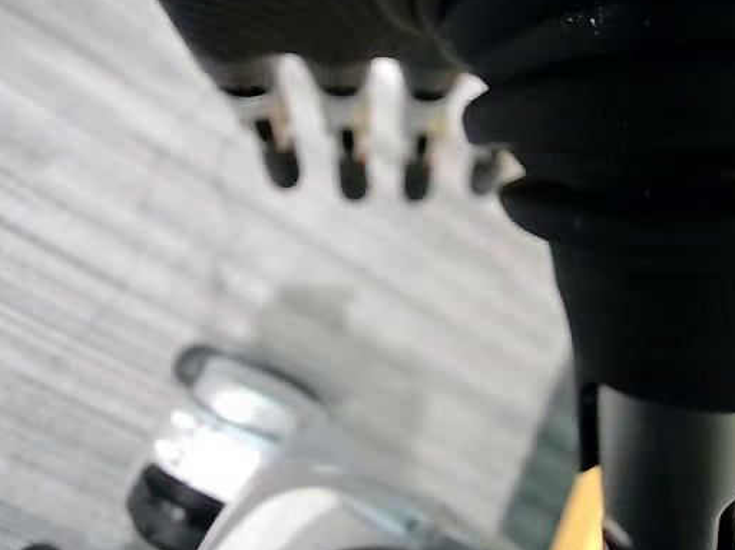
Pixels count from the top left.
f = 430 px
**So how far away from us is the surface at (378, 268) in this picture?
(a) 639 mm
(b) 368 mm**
a

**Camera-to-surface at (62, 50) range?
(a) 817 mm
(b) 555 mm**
b

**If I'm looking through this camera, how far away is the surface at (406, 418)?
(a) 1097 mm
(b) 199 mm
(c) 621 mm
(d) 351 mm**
c

